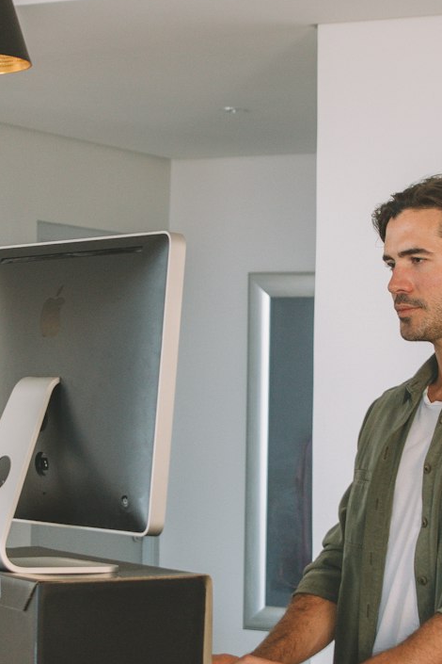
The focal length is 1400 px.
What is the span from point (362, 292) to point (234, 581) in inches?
93.5

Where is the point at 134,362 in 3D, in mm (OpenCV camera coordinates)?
(-110, 39, 1807)

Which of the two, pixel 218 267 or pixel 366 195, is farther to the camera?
pixel 218 267

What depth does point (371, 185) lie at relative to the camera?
3.92 metres

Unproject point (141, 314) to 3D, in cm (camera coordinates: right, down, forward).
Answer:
(-10, -2, 181)

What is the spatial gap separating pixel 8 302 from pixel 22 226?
3586mm

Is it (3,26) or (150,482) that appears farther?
(3,26)

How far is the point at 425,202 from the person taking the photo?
2377 millimetres

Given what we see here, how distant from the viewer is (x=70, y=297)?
1.93 metres

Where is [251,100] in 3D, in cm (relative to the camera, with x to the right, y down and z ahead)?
(11, -81, 503)

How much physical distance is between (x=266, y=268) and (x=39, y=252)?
408 centimetres

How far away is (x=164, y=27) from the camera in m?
4.09

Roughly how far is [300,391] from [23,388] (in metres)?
3.97

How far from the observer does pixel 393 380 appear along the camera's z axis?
3843 mm

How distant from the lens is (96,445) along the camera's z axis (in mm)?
1846

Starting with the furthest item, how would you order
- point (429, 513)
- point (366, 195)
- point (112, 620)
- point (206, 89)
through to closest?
point (206, 89)
point (366, 195)
point (429, 513)
point (112, 620)

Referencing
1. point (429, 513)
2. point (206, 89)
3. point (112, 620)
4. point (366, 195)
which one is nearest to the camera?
point (112, 620)

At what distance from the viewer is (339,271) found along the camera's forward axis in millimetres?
3948

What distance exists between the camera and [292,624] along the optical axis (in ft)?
8.14

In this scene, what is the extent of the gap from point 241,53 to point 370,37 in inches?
20.9

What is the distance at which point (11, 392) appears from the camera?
1.99 metres

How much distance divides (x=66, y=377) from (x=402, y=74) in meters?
2.27

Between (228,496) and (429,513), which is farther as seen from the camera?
(228,496)
